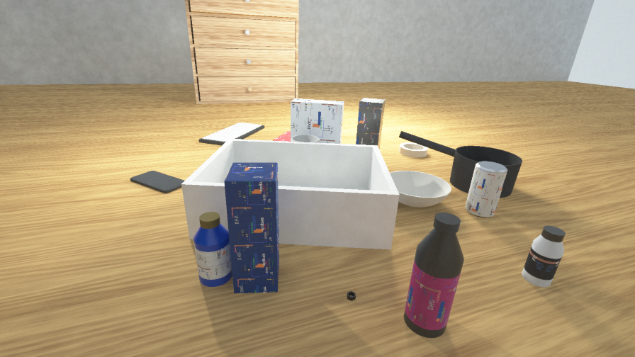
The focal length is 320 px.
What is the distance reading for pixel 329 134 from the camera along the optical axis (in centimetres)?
97.1

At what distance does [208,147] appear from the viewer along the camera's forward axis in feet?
3.808

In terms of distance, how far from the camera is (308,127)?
0.973 meters

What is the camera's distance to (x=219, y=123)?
4.904 feet

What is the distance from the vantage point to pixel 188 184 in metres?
0.583

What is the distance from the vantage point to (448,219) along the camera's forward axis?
15.42 inches

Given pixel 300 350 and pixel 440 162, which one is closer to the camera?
pixel 300 350

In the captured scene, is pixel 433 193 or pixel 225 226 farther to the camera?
pixel 433 193

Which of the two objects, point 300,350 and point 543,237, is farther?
point 543,237

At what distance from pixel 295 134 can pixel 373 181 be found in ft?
1.035

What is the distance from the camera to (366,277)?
545mm

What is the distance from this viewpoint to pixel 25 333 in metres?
0.421

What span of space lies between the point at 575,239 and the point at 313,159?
620 mm

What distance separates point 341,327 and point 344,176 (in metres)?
0.480

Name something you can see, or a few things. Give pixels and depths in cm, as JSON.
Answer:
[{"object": "phone", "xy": [158, 181], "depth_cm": 85.4}, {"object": "bottle", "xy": [544, 257], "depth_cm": 52.0}, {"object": "bowl", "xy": [419, 188], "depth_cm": 86.2}]

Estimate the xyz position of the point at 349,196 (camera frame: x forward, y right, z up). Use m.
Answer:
(0.579, 0.059, -0.033)

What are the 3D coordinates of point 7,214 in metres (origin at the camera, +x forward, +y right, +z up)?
(0.692, -0.677, -0.078)

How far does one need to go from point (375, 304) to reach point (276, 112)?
1.425 meters
